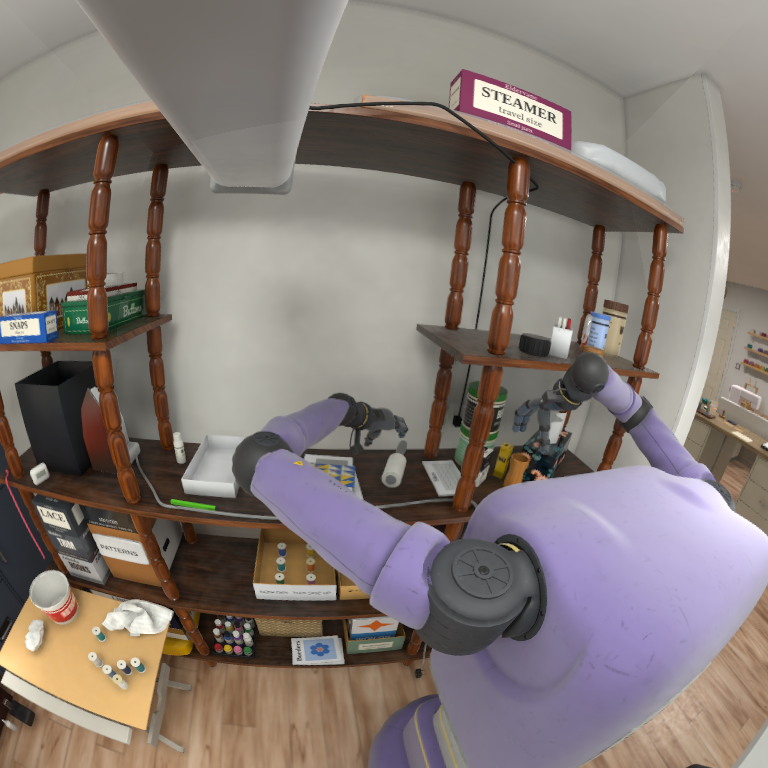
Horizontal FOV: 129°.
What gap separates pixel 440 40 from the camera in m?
0.70

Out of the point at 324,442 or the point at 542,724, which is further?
the point at 324,442

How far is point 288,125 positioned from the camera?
0.19 m

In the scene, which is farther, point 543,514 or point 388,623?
point 388,623

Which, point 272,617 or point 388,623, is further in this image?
point 388,623

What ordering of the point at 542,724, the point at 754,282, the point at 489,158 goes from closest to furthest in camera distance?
the point at 542,724 → the point at 489,158 → the point at 754,282

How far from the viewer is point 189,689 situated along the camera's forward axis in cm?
79.9

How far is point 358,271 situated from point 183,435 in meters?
0.78

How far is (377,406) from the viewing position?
3.573 feet

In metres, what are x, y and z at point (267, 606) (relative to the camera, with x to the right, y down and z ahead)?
(-0.356, 0.680, 0.850)

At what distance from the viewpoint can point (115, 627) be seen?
0.60 m

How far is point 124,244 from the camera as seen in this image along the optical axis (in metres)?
0.77

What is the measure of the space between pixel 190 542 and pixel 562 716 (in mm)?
1240

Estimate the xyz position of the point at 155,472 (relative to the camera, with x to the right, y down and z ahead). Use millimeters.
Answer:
(-631, 245, 778)

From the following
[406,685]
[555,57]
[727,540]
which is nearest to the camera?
[727,540]

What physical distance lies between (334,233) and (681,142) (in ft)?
4.14

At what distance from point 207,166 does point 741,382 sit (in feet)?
19.53

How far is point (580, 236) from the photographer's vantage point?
1007 mm

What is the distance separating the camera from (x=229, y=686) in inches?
34.59

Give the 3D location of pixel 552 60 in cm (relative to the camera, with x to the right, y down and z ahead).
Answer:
(62.5, -120.0, 74.7)

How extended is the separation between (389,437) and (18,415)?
1.57 metres

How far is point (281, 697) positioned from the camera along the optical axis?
0.89m

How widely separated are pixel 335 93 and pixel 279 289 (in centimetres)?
62.2
